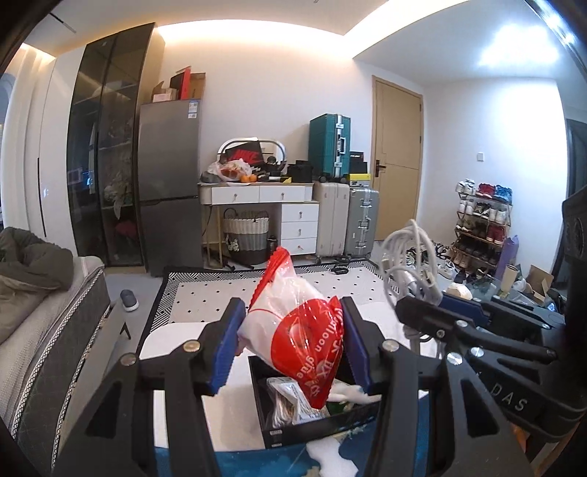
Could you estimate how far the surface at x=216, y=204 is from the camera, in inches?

About 64.1in.

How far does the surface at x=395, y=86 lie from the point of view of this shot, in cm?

205.6cm, roughly.

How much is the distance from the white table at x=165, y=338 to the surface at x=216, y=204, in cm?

It comes to 141.1cm.

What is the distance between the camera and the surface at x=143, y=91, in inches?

Maybe 47.3in.

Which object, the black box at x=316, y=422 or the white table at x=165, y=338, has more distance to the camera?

The white table, I'd say.

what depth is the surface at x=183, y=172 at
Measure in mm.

It's 1429mm away.

